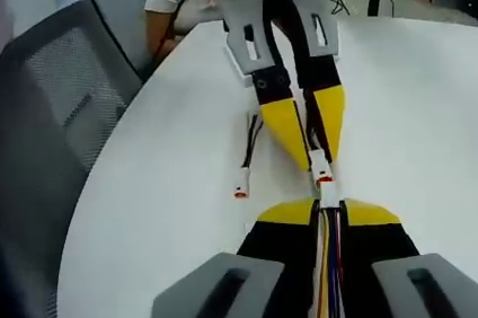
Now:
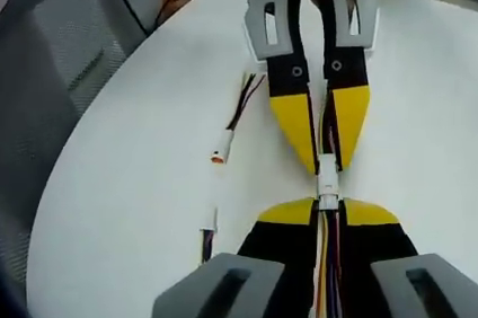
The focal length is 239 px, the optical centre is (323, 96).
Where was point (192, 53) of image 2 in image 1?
[192, 98]
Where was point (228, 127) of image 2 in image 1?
[243, 166]
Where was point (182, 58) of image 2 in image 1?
[183, 103]
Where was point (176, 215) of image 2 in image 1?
[211, 247]
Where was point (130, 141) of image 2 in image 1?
[151, 186]
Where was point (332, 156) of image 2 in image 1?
moved
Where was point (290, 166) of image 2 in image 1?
[304, 191]
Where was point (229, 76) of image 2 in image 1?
[233, 118]
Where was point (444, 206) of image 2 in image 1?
[439, 205]
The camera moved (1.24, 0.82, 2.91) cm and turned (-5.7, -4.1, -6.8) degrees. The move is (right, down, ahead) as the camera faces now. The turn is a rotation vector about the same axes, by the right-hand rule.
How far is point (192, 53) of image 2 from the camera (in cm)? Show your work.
Same point in image 1: (192, 98)
Lens distortion: too large to triangulate
Depth ≈ 24.6 cm
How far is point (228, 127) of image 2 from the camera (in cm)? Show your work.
Same point in image 1: (243, 166)
Lens distortion: too large to triangulate
Depth ≈ 16.9 cm
